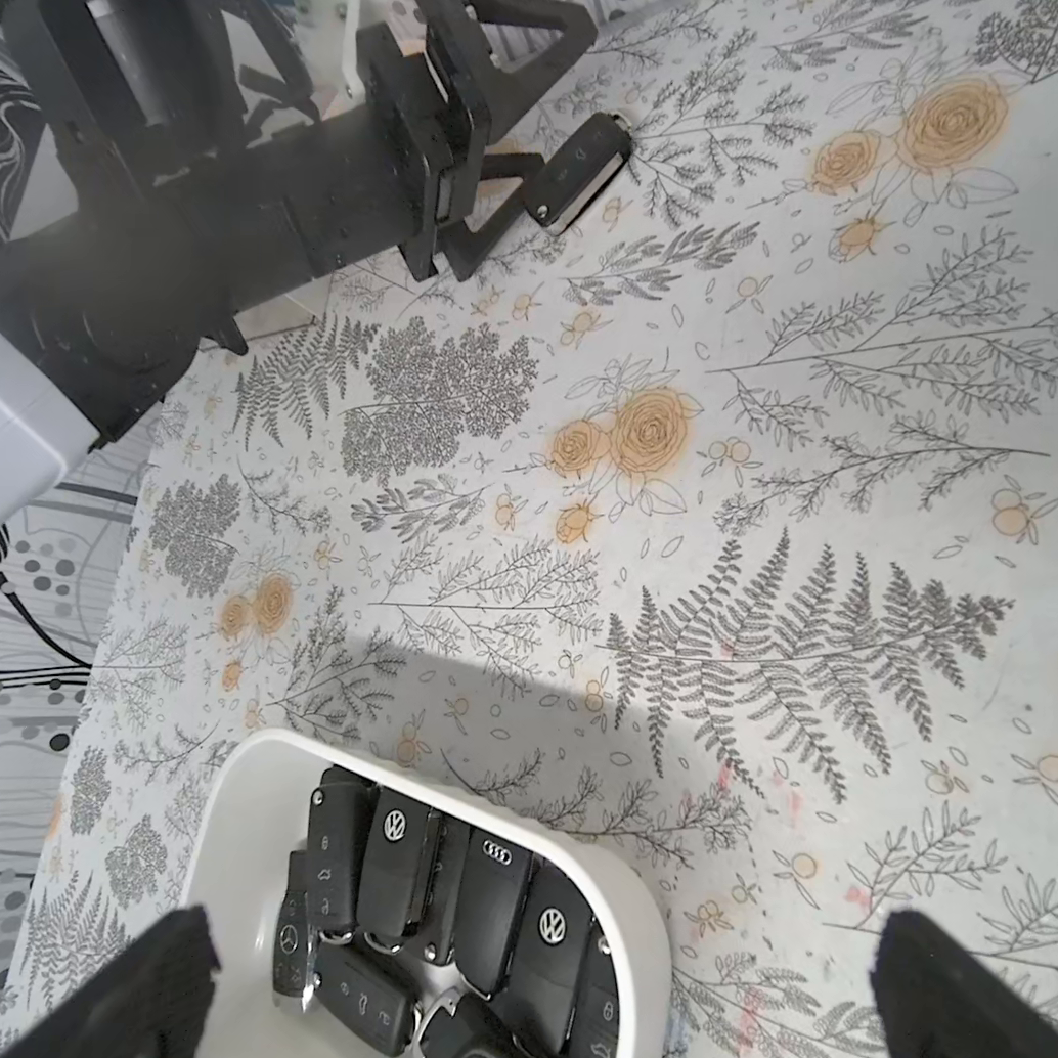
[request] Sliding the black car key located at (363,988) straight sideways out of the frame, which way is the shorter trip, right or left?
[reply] left
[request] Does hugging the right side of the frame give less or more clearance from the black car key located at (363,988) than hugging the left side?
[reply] more
